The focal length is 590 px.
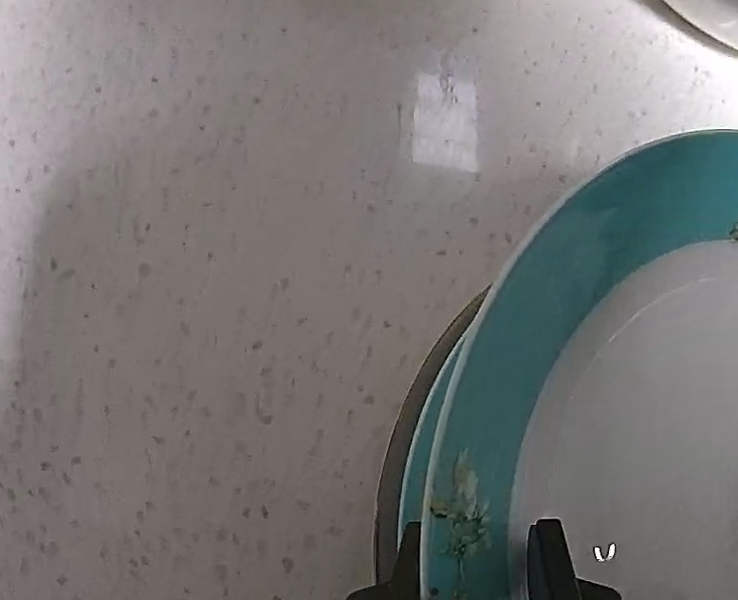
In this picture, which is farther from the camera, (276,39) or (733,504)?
(276,39)

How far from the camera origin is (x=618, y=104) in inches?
7.56

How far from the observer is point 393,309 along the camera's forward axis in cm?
14.7

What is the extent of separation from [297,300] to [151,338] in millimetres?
38

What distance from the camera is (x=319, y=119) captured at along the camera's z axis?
6.61 inches

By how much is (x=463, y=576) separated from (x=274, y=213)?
10.2 cm

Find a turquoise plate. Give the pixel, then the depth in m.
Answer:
[711, 447], 0.123 m

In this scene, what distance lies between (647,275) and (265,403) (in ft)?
0.326

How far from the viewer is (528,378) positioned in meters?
0.118

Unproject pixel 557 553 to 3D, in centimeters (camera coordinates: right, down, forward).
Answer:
(3.1, 4.3, 8.9)

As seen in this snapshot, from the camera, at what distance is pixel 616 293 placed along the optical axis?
134 millimetres

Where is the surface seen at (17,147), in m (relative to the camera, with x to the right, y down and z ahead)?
(-0.109, -0.050, 0.153)

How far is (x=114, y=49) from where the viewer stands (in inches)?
6.74

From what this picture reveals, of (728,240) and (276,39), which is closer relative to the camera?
(728,240)

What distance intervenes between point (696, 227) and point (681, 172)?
0.060ft

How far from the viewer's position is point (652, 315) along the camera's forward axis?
0.440ft

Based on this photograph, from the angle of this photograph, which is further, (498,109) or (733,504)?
(498,109)

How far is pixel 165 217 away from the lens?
149 mm
